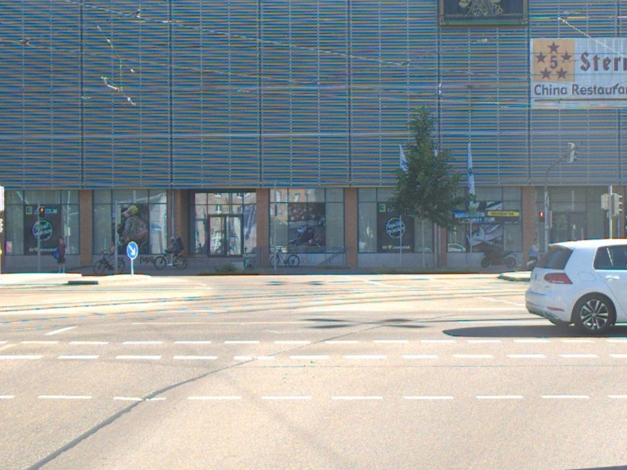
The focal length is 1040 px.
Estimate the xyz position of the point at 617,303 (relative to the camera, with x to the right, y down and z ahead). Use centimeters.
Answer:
(472, 102, 1590)

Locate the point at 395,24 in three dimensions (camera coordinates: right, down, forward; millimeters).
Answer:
(5637, -13702, 71246)

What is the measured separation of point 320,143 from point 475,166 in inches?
370

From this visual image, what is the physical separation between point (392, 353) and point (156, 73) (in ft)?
173

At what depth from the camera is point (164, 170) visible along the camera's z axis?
6390cm

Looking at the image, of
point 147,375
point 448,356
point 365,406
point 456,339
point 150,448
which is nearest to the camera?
point 150,448

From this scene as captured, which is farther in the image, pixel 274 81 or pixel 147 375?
pixel 274 81

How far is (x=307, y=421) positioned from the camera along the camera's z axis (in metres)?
8.75

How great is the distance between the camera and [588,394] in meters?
10.2

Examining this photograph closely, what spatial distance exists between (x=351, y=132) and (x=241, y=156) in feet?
22.1

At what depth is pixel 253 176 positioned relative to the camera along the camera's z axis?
63.3m

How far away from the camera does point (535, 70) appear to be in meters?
61.4

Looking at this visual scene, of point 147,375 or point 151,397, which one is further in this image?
point 147,375

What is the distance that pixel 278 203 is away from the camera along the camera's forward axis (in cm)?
6376

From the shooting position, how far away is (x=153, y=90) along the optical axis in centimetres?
6399

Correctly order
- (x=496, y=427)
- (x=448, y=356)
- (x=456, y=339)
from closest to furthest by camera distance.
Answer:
(x=496, y=427) → (x=448, y=356) → (x=456, y=339)

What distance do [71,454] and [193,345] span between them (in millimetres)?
6847

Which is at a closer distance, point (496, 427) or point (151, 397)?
point (496, 427)

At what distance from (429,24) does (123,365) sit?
5251 centimetres

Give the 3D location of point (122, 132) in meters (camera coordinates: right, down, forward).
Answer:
(-11.41, -5.90, 64.13)

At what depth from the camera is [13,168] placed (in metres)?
64.9

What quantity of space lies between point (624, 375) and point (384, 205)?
170ft

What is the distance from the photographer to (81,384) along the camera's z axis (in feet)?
35.1
